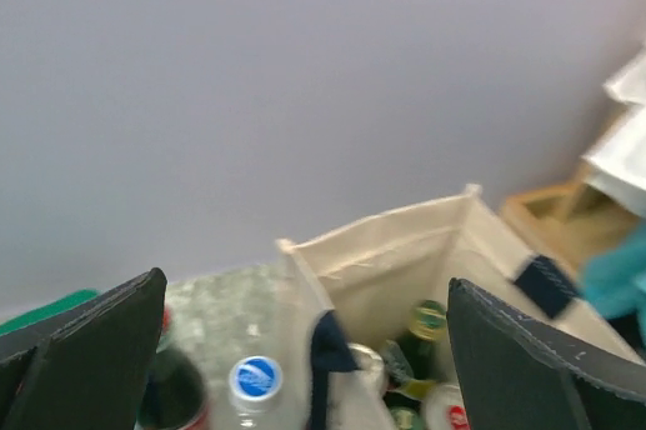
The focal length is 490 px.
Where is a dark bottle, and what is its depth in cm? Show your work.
Location: (410, 355)
Opposite edges: (382, 348), (435, 358)
Size in the image = sqrt((435 - 382)^2 + (358 - 348)^2) = 54 px
Actual size ≈ 4.3 cm
Depth = focal length * actual size / size in the image = 490 * 4.3 / 54 = 39.0 cm
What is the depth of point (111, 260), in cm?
53.0
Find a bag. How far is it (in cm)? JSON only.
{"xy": [357, 278], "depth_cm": 33.4}
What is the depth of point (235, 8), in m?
0.381
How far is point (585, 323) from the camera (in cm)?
28.8
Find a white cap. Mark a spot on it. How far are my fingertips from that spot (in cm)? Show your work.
Where the fingertips would meet: at (304, 286), depth ≈ 14.9 cm
White cap: at (255, 378), depth ≈ 28.9 cm
Ahead = object depth - fingertip depth = 28.9 - 14.9 = 14.0 cm
Right of the fingertips ≈ -3.5 cm
Down from the fingertips ≈ 7.1 cm
Distance = sqrt(ahead^2 + right^2 + down^2) = sqrt(14.0^2 + (-3.5)^2 + 7.1^2) = 16.1 cm
